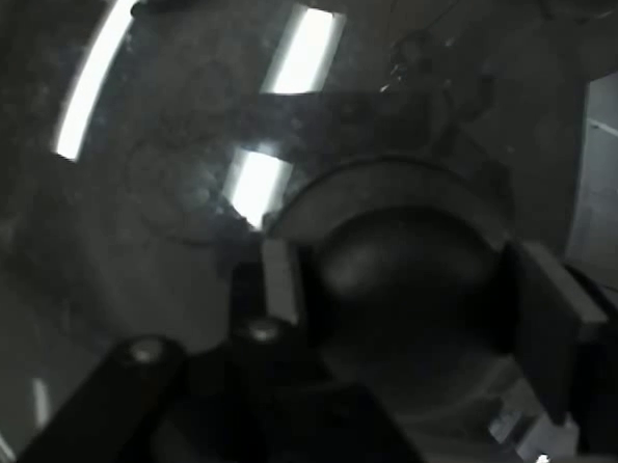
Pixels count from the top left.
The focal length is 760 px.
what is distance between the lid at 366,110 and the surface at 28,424 12.9 centimeters
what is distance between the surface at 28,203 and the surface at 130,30 5.7 centimeters
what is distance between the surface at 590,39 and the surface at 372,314 10.6 centimeters
